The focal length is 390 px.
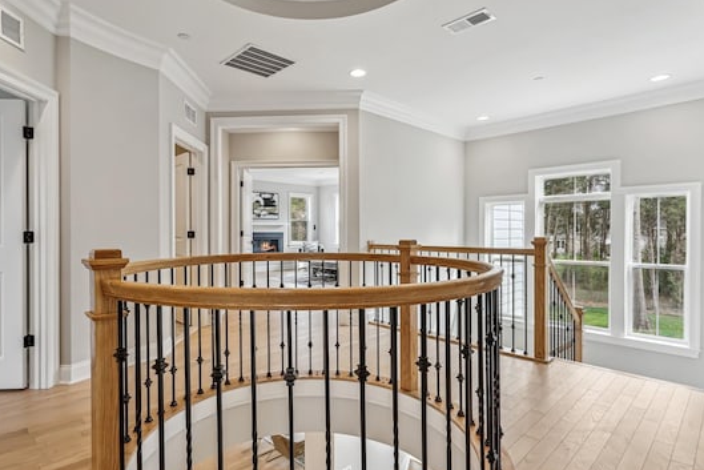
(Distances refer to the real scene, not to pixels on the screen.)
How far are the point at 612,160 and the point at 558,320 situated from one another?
2.18m

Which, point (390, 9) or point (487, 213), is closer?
point (390, 9)

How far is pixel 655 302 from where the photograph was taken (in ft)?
16.4

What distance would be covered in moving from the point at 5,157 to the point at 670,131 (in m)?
6.40

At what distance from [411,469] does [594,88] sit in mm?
5146

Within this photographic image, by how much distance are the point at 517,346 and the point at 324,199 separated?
7.29 m

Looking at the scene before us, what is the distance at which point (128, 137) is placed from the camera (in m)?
3.07

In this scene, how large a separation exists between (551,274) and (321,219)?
7842mm

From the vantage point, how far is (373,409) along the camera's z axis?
2.75 meters

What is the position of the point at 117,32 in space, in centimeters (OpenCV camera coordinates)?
(-180, -155, 291)

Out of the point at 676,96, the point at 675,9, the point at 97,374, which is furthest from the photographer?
the point at 676,96

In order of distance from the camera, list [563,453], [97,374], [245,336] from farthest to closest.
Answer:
[245,336] > [563,453] > [97,374]

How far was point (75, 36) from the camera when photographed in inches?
107

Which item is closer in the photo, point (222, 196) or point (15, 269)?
point (15, 269)

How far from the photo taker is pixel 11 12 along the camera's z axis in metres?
2.33

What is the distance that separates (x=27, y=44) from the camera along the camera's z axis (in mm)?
2447

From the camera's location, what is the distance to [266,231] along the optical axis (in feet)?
34.9

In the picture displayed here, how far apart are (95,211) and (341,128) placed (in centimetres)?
271

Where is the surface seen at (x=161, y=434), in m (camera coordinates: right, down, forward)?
(-0.63, 0.66, 1.25)

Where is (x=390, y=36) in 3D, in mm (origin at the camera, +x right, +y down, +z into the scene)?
(306, -1624, 3267)

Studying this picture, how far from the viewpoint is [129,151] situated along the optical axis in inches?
121

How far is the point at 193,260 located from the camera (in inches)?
95.2

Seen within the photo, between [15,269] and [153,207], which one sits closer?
[15,269]
